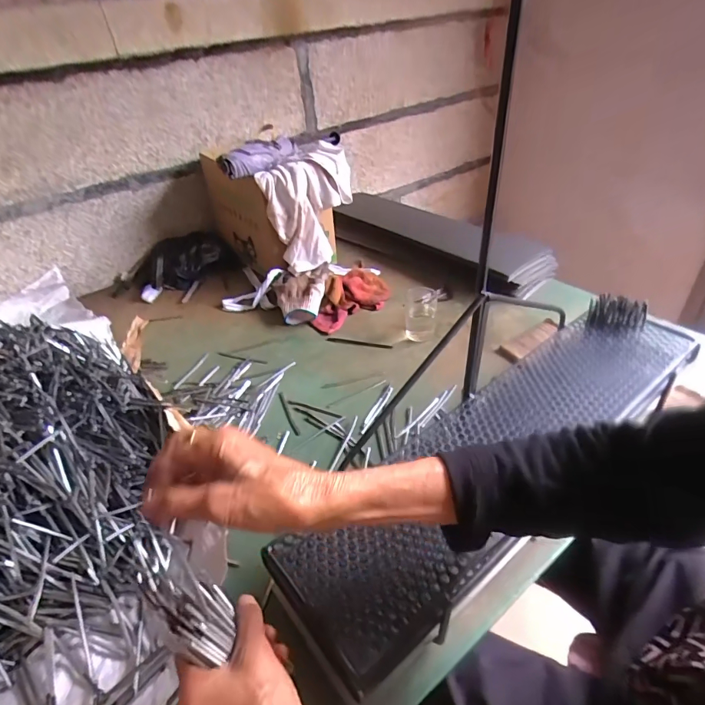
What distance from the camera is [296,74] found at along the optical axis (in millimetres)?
1221

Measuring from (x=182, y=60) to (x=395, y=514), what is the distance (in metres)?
1.114

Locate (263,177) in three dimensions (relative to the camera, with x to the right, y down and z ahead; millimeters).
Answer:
(-182, -357, 900)

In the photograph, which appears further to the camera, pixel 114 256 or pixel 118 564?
pixel 114 256

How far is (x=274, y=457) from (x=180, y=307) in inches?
31.40

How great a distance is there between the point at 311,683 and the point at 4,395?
45.3 centimetres

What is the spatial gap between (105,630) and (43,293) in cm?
85.3

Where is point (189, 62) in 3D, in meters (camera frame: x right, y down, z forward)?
(-0.375, -0.665, 1.015)

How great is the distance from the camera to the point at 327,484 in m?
0.305

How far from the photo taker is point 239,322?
0.973 metres

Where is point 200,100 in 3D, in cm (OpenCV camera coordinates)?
(-38.5, -63.5, 111.6)

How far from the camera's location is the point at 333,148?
3.085ft

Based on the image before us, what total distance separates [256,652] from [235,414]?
40.2cm

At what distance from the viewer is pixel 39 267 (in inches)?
39.58

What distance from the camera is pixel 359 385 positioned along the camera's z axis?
2.419 feet

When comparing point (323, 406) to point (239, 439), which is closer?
point (239, 439)

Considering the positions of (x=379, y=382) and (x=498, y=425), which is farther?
(x=379, y=382)

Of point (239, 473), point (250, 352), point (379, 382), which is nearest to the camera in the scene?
point (239, 473)

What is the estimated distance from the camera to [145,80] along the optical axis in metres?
0.984

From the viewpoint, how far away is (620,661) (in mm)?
435

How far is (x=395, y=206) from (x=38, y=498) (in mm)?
991

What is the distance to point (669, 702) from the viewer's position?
337 mm

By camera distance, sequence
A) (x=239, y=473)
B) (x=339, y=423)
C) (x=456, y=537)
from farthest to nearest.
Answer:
(x=339, y=423) > (x=456, y=537) > (x=239, y=473)
